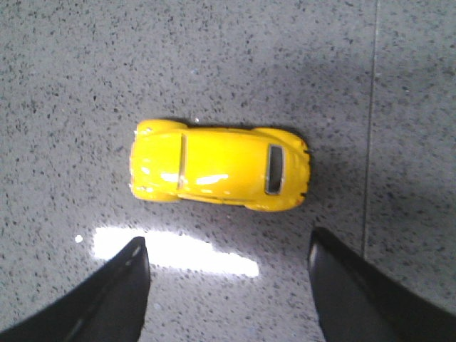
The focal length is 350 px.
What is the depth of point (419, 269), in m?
0.203
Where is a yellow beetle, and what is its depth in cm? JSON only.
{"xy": [255, 169], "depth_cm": 18.3}
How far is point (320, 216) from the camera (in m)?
0.211
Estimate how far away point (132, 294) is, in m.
0.094
